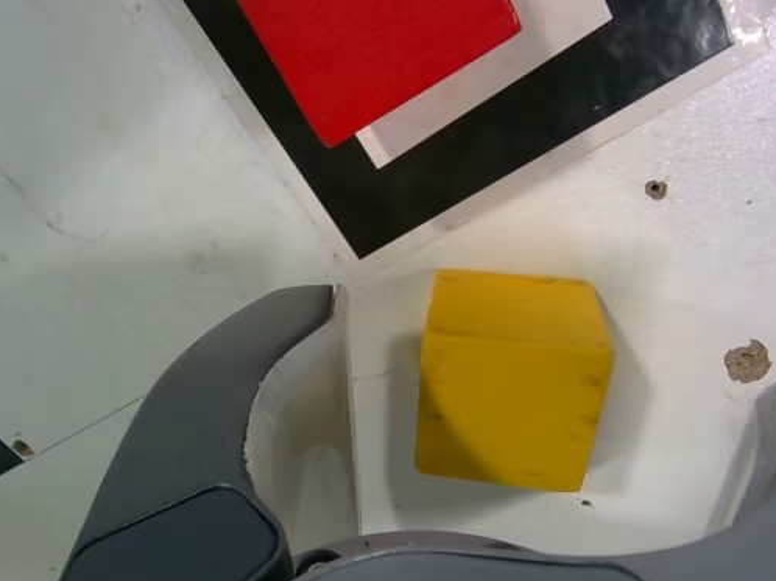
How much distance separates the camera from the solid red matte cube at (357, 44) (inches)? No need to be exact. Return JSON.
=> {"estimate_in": 4}
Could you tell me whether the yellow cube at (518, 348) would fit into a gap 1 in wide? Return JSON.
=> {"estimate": false}
